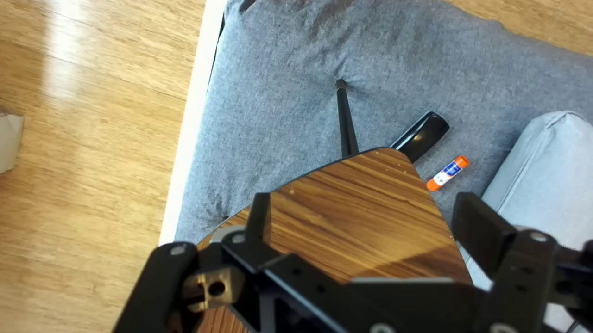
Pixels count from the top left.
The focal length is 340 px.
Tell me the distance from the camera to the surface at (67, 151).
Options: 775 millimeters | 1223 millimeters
1223 millimeters

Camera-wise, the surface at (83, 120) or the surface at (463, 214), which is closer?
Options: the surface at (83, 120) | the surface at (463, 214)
the surface at (463, 214)

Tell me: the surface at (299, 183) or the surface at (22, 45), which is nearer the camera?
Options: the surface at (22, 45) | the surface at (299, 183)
the surface at (299, 183)

